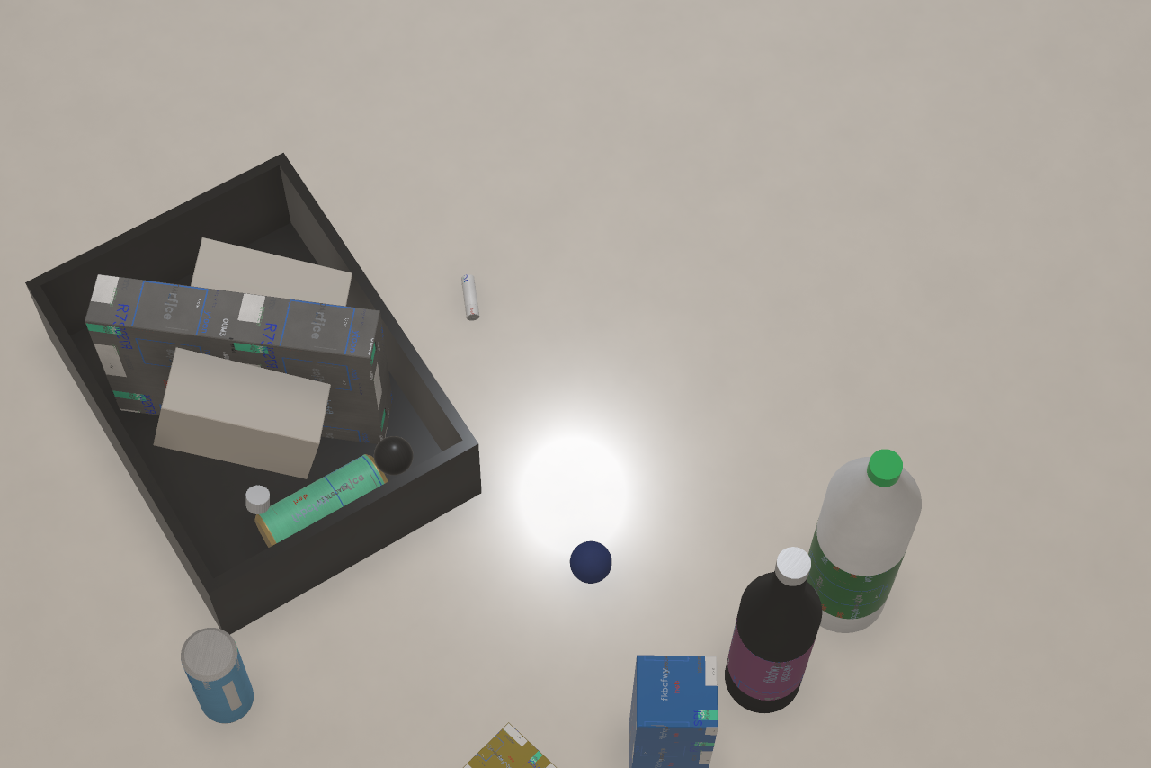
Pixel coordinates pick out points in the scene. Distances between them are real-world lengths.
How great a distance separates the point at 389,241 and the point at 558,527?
38.8cm

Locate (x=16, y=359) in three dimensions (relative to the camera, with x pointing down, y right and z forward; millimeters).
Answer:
(-26, -596, 2293)

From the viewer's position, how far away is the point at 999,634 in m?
2.17

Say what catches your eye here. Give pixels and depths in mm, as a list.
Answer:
- can [217,674]: 1998 mm

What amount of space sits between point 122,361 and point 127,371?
24 millimetres

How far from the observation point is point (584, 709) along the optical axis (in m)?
2.13

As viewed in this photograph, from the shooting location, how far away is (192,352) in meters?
2.11

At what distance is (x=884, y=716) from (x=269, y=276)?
0.76 meters

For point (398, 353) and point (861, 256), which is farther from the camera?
point (861, 256)

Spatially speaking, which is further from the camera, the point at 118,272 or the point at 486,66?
the point at 486,66

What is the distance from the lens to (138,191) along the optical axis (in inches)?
94.08

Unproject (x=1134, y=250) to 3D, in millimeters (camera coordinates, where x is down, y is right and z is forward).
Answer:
(-147, 616, 2372)

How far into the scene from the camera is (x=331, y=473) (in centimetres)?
218.8

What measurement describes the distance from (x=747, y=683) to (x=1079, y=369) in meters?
0.54

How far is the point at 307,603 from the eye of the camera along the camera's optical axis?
2172mm

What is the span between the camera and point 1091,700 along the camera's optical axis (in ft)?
7.01

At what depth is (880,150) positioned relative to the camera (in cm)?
242.7

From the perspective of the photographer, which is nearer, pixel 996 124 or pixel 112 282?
pixel 112 282
